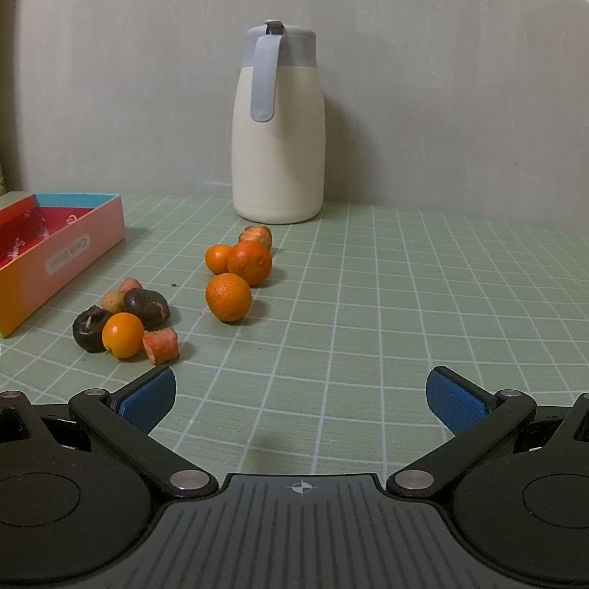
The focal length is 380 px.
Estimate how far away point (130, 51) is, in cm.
57.1
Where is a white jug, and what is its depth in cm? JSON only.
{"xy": [278, 123], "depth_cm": 43.9}
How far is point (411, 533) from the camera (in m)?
0.044
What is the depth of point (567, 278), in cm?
39.1
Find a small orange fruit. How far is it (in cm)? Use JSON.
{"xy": [227, 291], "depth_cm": 29.0}
